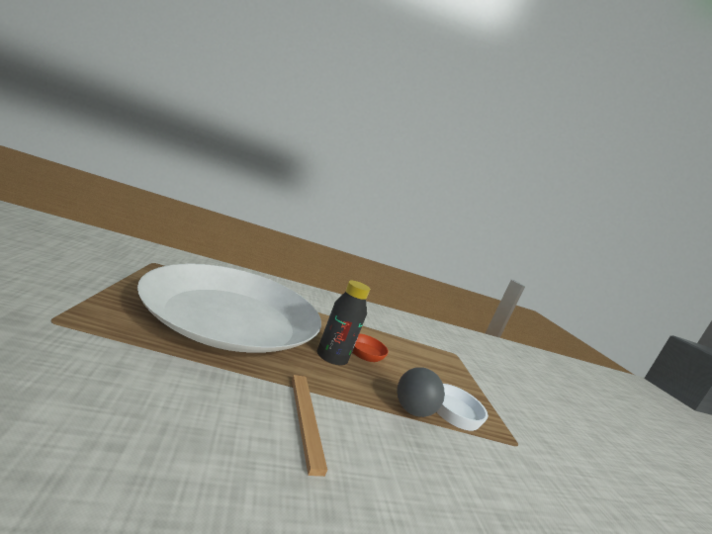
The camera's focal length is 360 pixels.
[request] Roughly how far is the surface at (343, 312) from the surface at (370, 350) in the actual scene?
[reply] Around 4.7 in.
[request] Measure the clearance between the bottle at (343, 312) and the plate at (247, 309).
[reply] Around 0.2 in.
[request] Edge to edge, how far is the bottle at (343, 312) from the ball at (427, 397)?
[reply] Around 3.1 in.
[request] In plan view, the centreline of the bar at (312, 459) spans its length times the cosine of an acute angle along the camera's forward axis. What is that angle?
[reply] Around 21°.
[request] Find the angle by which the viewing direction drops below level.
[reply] Around 13°.
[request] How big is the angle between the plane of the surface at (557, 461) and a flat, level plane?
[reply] Around 0°.
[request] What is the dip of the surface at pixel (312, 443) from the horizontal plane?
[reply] Around 0°.
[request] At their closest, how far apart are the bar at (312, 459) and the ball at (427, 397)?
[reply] Around 4.2 in.
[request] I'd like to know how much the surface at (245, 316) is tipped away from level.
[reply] Around 0°.
